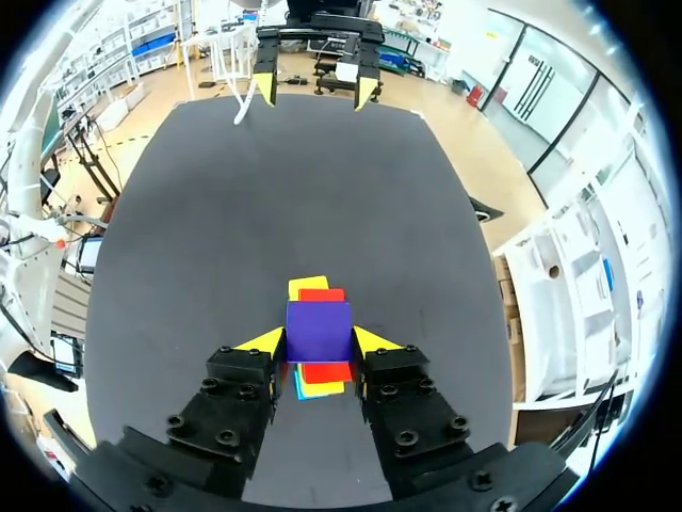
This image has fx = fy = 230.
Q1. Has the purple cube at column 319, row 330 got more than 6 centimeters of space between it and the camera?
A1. yes

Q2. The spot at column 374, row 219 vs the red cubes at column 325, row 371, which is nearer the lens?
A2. the red cubes at column 325, row 371

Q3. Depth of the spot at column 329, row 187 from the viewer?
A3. roughly 33.8 centimeters

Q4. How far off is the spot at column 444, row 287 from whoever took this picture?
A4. roughly 29.2 centimeters

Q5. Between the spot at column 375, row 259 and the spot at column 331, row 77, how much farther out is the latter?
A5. roughly 157.9 centimeters

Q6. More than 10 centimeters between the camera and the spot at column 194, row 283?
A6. yes

